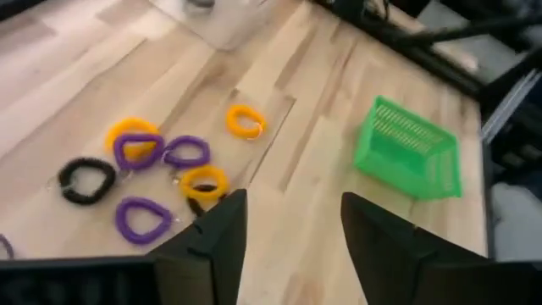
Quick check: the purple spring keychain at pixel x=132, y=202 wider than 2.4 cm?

Yes

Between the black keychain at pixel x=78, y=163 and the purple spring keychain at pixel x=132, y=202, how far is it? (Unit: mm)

69

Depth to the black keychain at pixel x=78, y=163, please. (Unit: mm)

279

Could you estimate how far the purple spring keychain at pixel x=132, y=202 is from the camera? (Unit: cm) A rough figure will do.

28

